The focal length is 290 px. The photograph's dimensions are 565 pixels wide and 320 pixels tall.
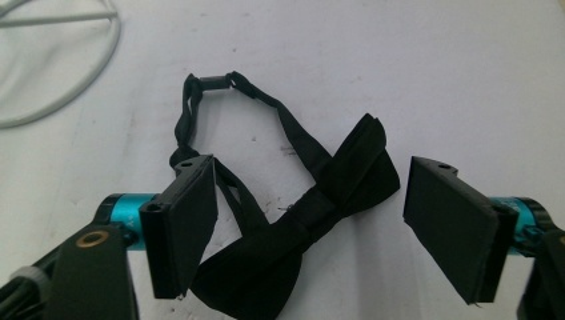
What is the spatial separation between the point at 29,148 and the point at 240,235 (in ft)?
0.508

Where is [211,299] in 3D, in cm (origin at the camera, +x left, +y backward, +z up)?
(2.6, -10.6, -5.1)

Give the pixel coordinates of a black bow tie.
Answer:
(300, 227)

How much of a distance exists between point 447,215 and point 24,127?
25.0 cm

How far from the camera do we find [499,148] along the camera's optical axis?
144 millimetres

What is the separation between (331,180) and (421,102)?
0.262 ft

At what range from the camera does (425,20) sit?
0.180 metres

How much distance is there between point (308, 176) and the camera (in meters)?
0.152

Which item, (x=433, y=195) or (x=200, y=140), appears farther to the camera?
(x=200, y=140)

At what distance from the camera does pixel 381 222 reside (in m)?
0.138

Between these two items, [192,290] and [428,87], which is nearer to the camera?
[192,290]

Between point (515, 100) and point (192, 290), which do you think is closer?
point (192, 290)

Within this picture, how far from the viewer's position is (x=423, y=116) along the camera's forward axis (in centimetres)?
15.6

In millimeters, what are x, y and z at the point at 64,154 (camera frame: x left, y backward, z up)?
(137, -180, 4)

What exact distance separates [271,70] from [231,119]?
41 mm

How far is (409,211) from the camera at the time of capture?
10.2 cm

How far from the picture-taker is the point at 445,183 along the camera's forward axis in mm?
81

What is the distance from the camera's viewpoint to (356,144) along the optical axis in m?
0.125
